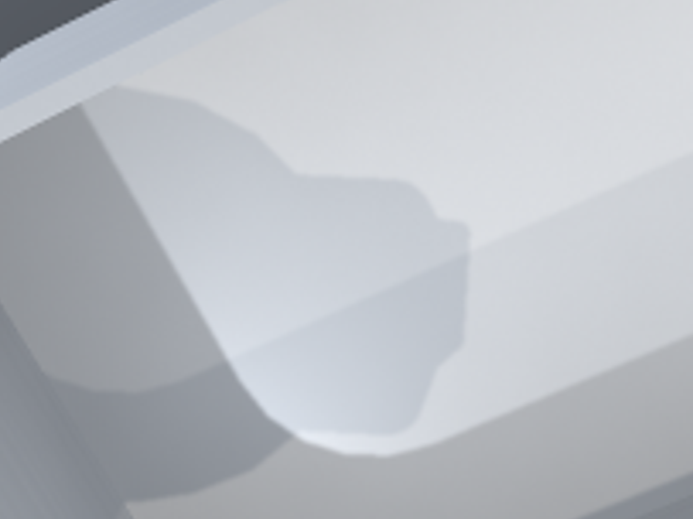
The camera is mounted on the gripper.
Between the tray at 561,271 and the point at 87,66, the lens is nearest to the point at 87,66.
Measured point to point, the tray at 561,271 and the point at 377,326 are 1.0 inches apart.
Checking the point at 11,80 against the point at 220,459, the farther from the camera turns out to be the point at 220,459.
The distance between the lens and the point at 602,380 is 9.5 inches.
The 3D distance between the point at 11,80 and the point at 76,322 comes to 1.8 inches.
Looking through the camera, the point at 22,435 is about 9.1 inches away.
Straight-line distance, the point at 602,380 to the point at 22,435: 3.1 inches.
